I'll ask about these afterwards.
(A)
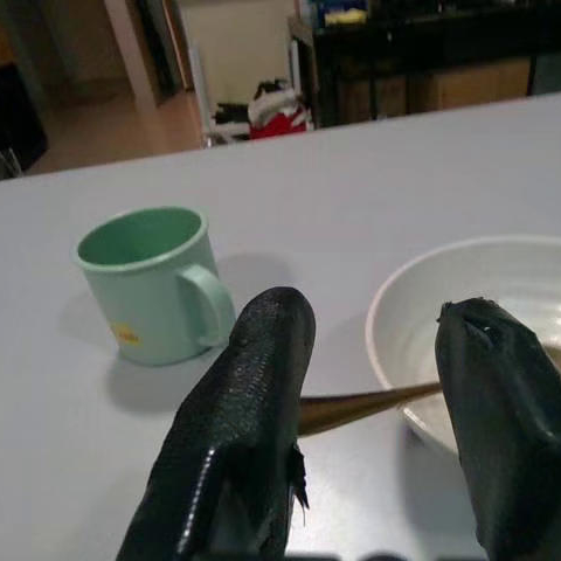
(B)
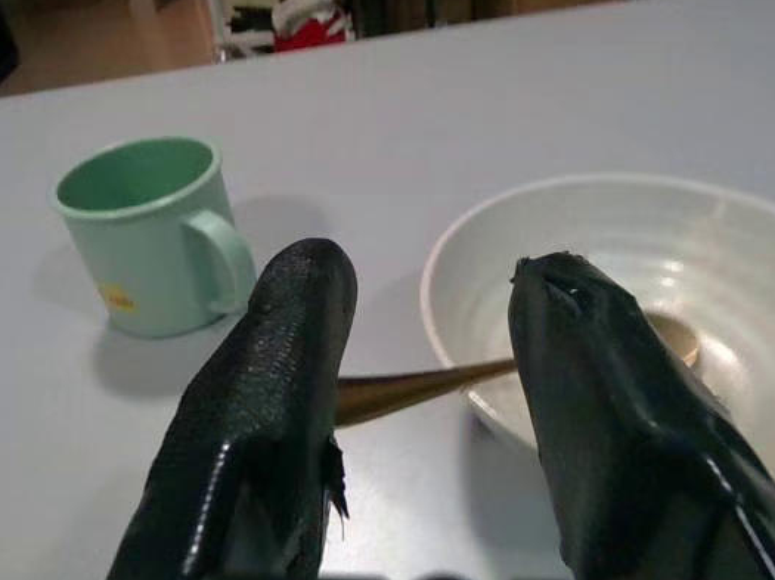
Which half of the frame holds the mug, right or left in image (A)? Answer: left
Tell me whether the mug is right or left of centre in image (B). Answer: left
